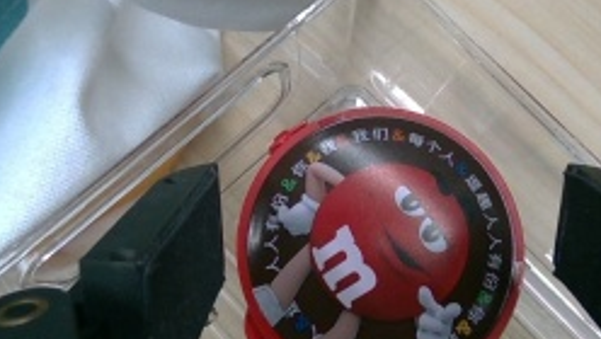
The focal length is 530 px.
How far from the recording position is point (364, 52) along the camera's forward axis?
0.704 feet

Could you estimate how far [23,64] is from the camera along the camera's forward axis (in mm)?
143

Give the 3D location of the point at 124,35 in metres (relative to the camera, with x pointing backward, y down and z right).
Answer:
(-0.165, -0.041, -0.053)

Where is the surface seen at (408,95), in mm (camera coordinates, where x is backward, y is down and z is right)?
(-210, -30, 44)

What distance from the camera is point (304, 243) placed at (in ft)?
0.347

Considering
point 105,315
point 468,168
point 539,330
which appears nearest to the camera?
point 105,315

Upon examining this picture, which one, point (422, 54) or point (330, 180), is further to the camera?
point (422, 54)

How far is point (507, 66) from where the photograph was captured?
213 millimetres

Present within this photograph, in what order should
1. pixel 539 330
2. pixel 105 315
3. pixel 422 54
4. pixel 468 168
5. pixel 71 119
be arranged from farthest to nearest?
pixel 422 54 → pixel 539 330 → pixel 71 119 → pixel 468 168 → pixel 105 315

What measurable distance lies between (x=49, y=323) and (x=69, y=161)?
8.2cm

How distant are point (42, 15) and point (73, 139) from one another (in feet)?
0.121

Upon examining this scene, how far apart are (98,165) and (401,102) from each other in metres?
0.118

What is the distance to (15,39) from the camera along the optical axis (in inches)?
5.71

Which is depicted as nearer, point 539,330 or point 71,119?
point 71,119

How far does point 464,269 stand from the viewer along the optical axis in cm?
11.2

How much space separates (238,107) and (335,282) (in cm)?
11.1

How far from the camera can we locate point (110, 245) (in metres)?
0.072

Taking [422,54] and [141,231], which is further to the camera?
[422,54]

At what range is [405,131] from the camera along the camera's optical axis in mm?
99

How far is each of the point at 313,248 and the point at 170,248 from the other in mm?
43

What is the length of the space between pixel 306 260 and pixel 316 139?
0.028 metres

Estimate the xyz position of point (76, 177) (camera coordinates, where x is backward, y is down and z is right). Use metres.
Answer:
(-0.138, 0.002, -0.056)

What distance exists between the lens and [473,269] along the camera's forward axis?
0.112 m
